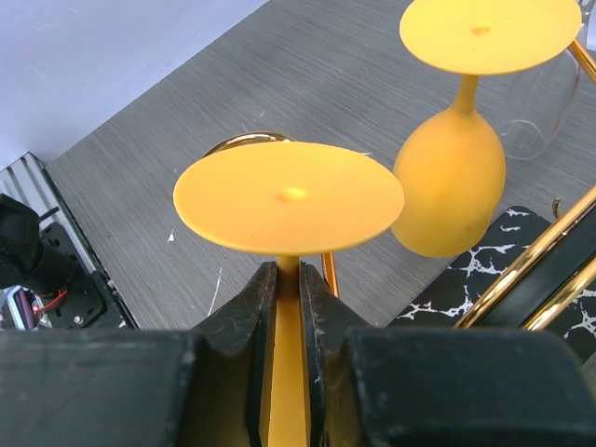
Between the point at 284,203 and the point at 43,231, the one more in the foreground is the point at 284,203.
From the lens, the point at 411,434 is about 29 mm away.
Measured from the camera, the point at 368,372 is 34 mm away.
